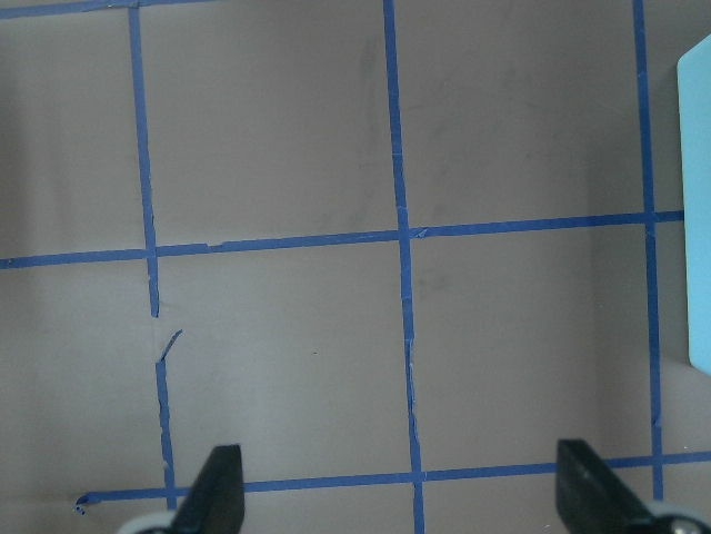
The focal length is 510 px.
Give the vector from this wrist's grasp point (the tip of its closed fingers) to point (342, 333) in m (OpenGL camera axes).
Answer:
(-0.030, -0.008, -0.345)

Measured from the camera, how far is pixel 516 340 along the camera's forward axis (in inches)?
19.84

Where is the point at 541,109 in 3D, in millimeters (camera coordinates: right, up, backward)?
(171, 147, -491)

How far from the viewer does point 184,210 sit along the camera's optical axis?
498mm

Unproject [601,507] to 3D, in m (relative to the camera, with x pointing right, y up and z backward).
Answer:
(0.055, -0.057, -0.118)

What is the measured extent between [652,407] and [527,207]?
23.5 centimetres

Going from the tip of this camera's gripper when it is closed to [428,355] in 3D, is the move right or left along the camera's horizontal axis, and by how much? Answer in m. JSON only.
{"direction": "right", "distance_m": 0.054}

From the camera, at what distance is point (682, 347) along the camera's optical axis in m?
0.503

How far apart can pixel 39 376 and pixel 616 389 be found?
0.571 m

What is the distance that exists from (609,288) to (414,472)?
0.864 ft

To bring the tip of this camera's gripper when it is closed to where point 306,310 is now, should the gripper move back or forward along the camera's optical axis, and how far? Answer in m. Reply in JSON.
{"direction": "forward", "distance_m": 0.344}

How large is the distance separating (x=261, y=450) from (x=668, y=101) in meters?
0.520

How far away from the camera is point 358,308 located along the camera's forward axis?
503mm

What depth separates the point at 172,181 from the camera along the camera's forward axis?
497 mm

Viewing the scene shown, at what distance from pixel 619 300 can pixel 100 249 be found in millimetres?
509

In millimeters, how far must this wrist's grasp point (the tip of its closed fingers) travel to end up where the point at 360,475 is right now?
384

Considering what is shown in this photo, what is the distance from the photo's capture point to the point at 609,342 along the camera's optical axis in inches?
19.82

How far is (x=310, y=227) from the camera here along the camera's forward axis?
499mm

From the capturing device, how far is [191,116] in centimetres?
49.3

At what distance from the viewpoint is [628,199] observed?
0.495 meters

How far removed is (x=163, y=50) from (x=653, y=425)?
1.975 feet

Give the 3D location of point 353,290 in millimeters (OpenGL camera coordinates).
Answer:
(-8, -27, -502)
